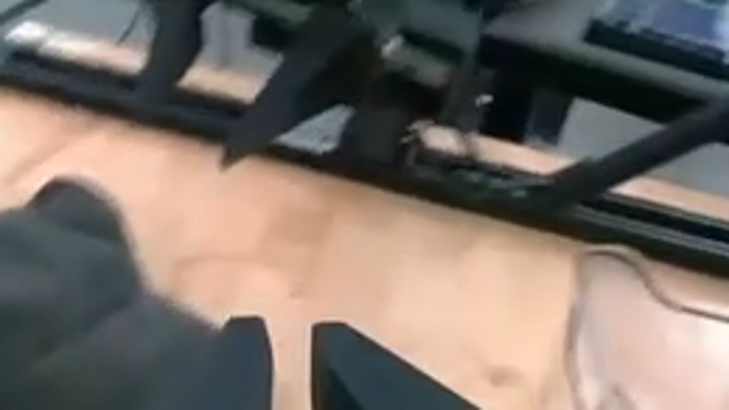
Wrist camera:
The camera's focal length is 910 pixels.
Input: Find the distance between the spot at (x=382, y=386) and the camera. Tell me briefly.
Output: It's roughly 0.087 m from the lens.
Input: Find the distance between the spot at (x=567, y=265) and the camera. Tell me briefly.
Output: It's roughly 0.725 m from the lens.
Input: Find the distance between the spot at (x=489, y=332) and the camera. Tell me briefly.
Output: It's roughly 0.608 m from the lens.
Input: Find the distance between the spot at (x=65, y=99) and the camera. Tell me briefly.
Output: It's roughly 0.760 m from the lens.
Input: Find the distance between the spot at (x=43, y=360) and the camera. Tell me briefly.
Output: It's roughly 0.406 m from the lens.
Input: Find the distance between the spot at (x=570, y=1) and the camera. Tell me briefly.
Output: It's roughly 1.214 m from the lens.
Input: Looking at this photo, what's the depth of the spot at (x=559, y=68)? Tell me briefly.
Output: Roughly 1.056 m from the viewpoint.
